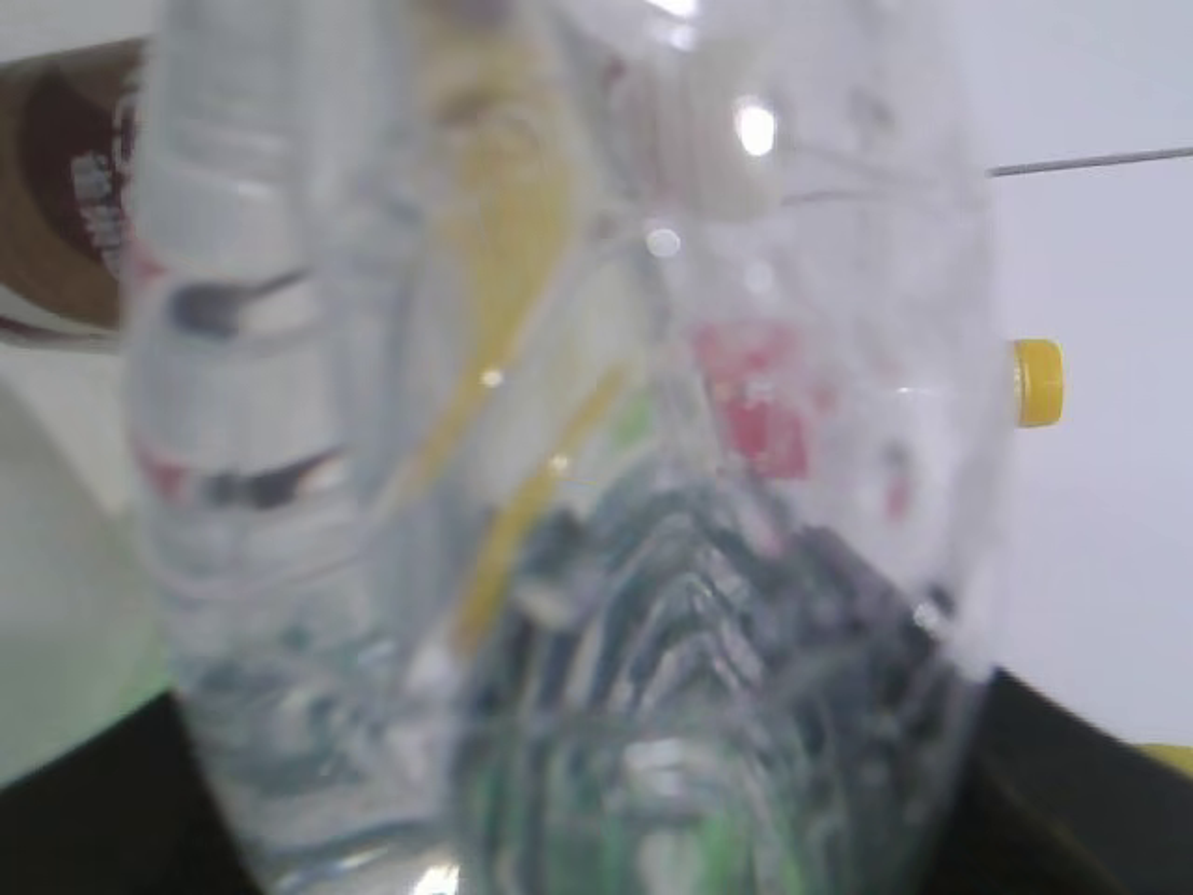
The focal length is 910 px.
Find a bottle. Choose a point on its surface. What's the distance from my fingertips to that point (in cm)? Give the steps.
Where the fingertips would meet: at (591, 605), depth ≈ 12.1 cm
Bottle: at (68, 103), depth ≈ 15.6 cm
Forward = object depth − fingertip depth = 15.6 − 12.1 = 3.5 cm
Right of the fingertips ≈ -8.9 cm
Down from the fingertips ≈ -7.8 cm
Distance = √(forward² + right² + down²) = √(3.5² + (-8.9)² + (-7.8)²) = 12.3 cm
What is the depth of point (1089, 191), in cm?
34.6
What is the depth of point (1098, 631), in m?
0.362
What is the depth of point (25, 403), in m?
0.223
